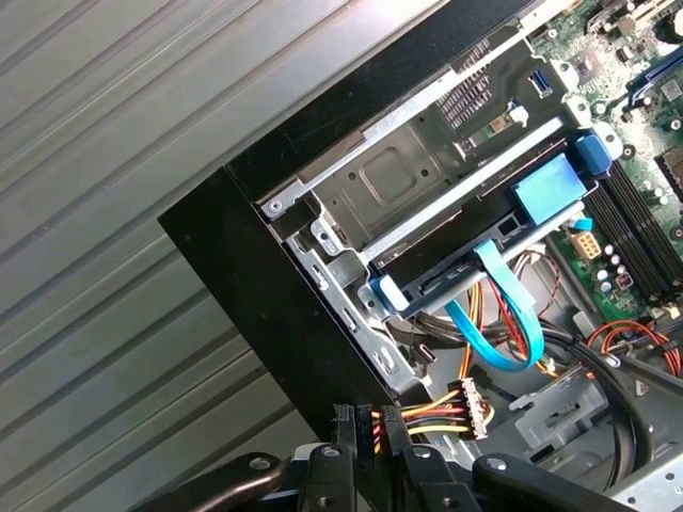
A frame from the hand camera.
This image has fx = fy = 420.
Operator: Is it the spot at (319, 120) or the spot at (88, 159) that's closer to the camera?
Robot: The spot at (319, 120).
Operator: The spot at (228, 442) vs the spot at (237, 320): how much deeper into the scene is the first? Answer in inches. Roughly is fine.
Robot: 7 inches.
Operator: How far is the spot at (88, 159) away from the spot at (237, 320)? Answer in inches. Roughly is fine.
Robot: 10 inches.
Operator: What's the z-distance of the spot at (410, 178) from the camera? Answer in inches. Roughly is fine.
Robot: 13 inches.
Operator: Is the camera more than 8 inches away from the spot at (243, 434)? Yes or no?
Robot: Yes.
